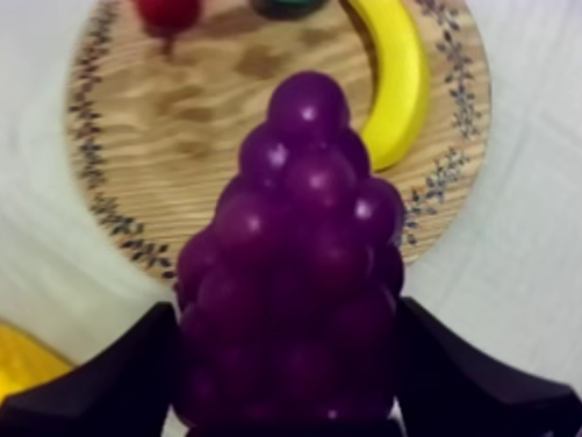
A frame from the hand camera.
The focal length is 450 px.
Prompt: Estimate how far from the lens the spot at pixel (196, 202) is. Use millimetres. Tell me briefly.
Response: The spot at pixel (196, 202) sits about 326 mm away.

Prompt: Estimate depth: the spot at pixel (119, 235). Use millimetres. Tell me briefly.
Response: Depth: 323 mm.

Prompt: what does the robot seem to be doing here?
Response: moving a bunch of toy grapes

Prompt: How much distance separates the camera from the board near (150, 127) in millimetres? Tell me briefly.
Response: Looks like 330 mm.

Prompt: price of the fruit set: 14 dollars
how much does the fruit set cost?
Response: 14 dollars

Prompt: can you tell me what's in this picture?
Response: a black gripper is holding a bunch of purple grapes over a pale cloth, with a round wooden plate behind it that has a banana, something red and something dark green on it.

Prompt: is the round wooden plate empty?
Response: no, there are things on it

